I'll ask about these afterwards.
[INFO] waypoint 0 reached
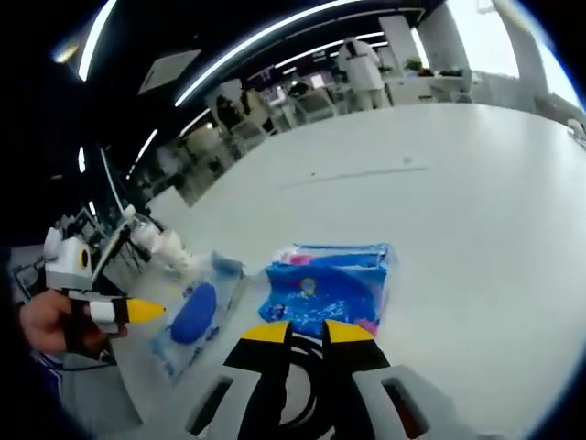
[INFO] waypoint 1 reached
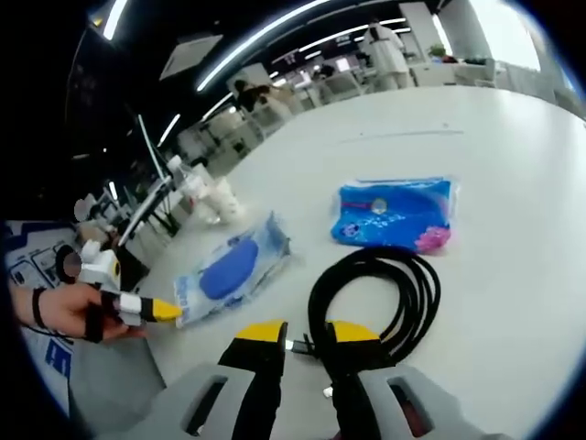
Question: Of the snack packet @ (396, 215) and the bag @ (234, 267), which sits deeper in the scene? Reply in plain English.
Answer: Comparing the bag @ (234, 267) and the snack packet @ (396, 215), the more distant object is the bag.

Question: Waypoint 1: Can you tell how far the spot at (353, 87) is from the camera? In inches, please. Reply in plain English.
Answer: Looking through the camera, the spot at (353, 87) is about 76.3 inches away.

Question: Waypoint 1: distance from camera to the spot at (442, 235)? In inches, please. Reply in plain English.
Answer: The range from the camera to the spot at (442, 235) is 5.5 inches.

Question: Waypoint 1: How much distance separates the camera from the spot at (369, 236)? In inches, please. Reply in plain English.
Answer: The spot at (369, 236) sits 7.5 inches from the camera.

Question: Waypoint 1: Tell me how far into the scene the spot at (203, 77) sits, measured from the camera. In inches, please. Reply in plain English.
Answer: The depth of the spot at (203, 77) is 111.7 inches.

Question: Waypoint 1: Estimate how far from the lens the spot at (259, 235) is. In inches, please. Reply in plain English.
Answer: The spot at (259, 235) sits 10.9 inches from the camera.

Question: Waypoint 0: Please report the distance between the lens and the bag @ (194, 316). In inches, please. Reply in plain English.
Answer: The camera sees the bag @ (194, 316) at a depth of 8.9 inches.

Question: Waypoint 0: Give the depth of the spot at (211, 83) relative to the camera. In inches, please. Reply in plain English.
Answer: The photo places the spot at (211, 83) at a depth of 111.6 inches.

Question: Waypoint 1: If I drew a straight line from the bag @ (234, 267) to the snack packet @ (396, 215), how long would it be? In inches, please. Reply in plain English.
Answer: The vector from the bag @ (234, 267) to the snack packet @ (396, 215) has a length of 8.4 inches.

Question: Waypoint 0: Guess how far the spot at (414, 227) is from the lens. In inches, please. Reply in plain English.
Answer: The spot at (414, 227) sits 8.1 inches from the camera.

